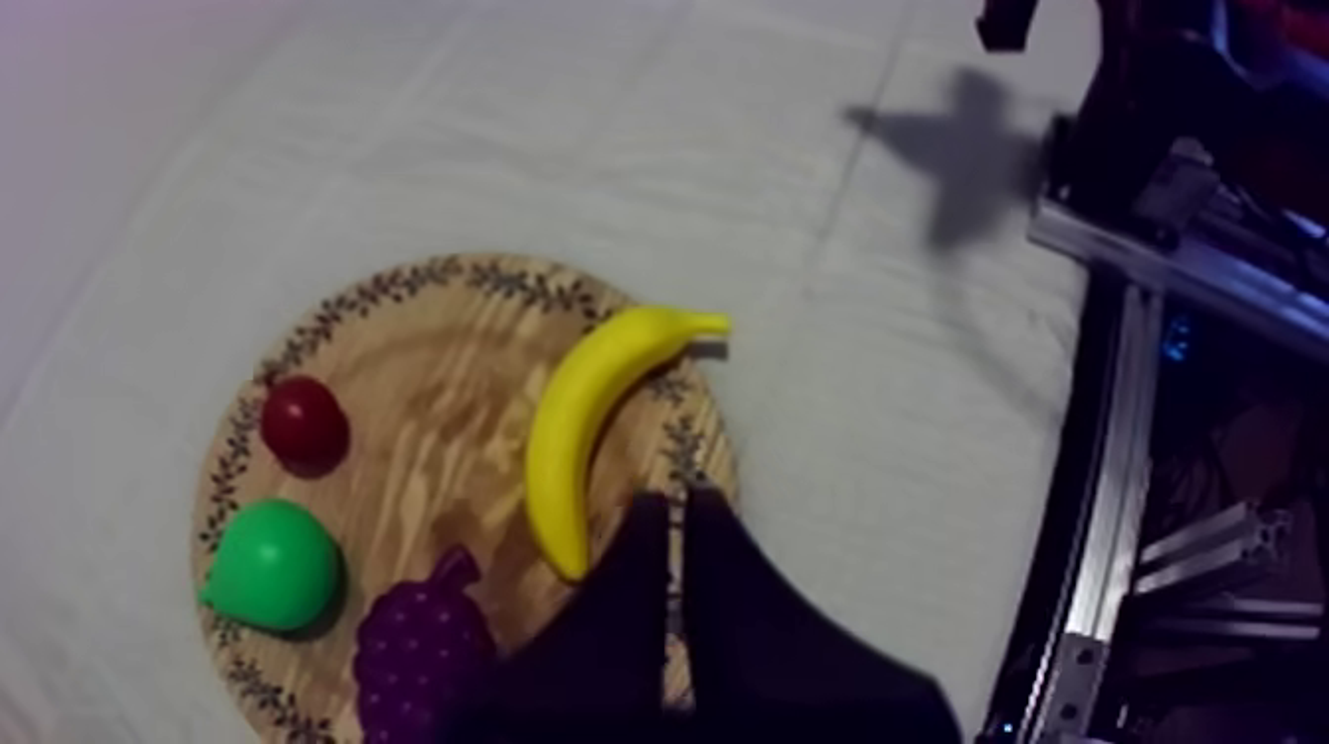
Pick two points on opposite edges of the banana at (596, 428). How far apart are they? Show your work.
True span ≈ 13.7 cm
Opposite edges: (534, 533), (667, 308)
Apparent span = sqrt((667 - 534)^2 + (533 - 308)^2) = 261 px
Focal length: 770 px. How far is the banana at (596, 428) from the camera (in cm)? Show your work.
Depth = focal length * true span / apparent span = 770 * 13.7 / 261 = 40.4 cm
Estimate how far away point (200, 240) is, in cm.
52.3
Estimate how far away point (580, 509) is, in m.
0.382
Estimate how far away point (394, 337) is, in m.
0.461
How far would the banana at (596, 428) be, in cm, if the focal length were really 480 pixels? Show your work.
Depth = focal length * true span / apparent span = 480 * 13.7 / 261 = 25.2 cm
